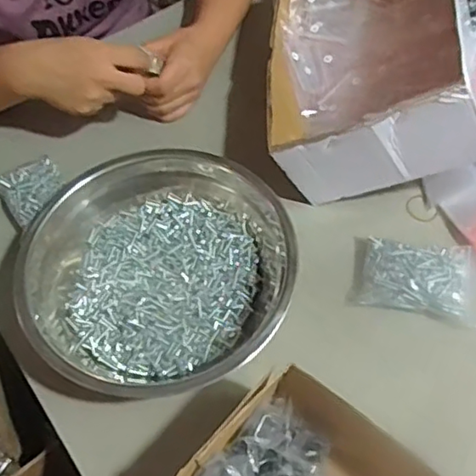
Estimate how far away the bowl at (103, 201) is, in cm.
58.0
